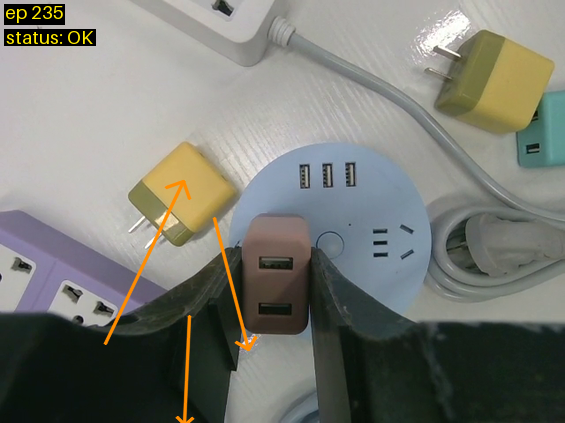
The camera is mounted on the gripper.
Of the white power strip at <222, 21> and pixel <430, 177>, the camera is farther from pixel <430, 177>.
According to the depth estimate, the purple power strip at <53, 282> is 182 mm from the camera.
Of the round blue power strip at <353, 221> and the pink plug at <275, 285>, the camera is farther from the round blue power strip.
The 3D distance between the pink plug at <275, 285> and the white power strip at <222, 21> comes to 142 mm.
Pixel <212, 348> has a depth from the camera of 45 mm.
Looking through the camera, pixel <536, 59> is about 176 mm away.
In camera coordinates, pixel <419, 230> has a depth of 180 mm.
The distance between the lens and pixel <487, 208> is 186 mm.
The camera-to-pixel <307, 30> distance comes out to 201 mm.
